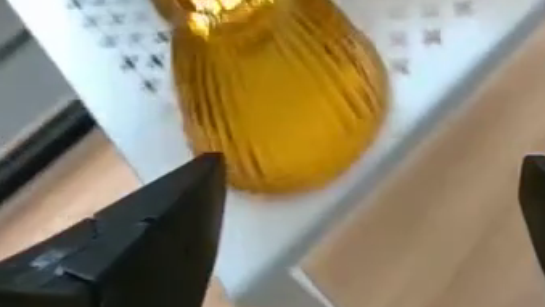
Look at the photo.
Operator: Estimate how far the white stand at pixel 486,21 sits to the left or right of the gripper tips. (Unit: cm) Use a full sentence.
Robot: I need to move sideways to line up with the white stand at pixel 486,21, and the move is 4.3 centimeters to the right.
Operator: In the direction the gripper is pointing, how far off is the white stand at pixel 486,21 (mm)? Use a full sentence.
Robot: Depth-wise, along the approach, the white stand at pixel 486,21 lies in front of the fingers by 77 millimeters.
